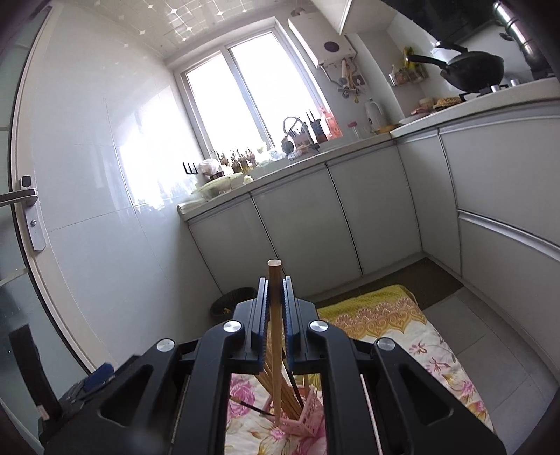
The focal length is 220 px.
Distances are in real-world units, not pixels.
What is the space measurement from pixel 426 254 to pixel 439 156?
632mm

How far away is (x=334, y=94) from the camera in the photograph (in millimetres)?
1356

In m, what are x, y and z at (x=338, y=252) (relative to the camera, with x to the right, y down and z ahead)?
(0.330, 0.111, 1.098)

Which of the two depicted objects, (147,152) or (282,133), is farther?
(282,133)

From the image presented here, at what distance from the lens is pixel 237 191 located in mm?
1053

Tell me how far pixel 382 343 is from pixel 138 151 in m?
1.167

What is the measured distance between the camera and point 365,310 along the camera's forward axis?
0.541 metres

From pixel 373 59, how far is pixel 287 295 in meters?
1.633

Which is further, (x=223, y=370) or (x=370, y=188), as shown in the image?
(x=370, y=188)

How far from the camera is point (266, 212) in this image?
1077 millimetres

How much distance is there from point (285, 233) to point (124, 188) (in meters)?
0.797

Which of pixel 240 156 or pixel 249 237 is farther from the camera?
pixel 240 156

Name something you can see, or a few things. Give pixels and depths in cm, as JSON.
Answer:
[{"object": "single wooden chopstick", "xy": [275, 349], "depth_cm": 12.8}, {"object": "holder", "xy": [305, 416], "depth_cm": 24.2}]

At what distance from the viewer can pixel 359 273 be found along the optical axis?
1.123m

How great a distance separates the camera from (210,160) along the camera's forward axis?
5.167 feet

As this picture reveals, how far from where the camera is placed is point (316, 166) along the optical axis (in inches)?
39.51

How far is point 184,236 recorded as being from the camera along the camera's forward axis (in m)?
1.070

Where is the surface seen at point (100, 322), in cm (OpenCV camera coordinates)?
(-51.2, 26.3, 43.1)
